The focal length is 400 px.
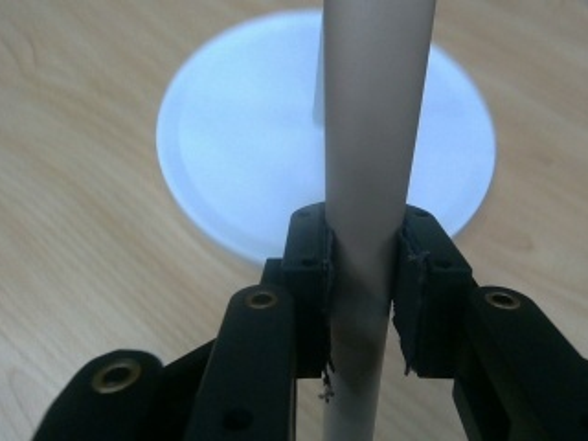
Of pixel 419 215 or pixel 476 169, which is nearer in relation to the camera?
pixel 419 215

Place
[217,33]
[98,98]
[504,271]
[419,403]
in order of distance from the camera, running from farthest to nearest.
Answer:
[217,33] → [98,98] → [504,271] → [419,403]

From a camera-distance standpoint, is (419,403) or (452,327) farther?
(419,403)

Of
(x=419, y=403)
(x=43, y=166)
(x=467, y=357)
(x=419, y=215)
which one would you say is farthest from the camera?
(x=43, y=166)

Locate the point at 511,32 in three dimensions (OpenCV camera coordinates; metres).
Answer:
(0.175, -0.151, 0.307)

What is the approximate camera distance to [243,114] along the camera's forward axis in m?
0.254

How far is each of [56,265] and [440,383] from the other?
205 mm

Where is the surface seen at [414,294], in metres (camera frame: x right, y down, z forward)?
(0.024, 0.015, 0.078)

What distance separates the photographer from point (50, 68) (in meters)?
0.289

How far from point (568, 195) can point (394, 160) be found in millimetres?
221

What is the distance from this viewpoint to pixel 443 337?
76 millimetres

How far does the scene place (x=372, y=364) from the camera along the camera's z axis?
10.8cm

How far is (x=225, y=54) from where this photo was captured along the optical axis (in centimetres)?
27.7

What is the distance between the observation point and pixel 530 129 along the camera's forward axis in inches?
10.24

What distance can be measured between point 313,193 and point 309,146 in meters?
0.034

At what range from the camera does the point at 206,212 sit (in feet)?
0.723

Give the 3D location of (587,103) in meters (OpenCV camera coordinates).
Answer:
(0.209, -0.083, 0.270)

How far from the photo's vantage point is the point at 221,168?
235 mm

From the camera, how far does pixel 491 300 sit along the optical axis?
2.74 inches

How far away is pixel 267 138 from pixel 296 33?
0.096m

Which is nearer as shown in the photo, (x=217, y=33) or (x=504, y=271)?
(x=504, y=271)

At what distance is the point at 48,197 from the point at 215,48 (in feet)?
0.470

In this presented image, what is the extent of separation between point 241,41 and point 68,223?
0.164m
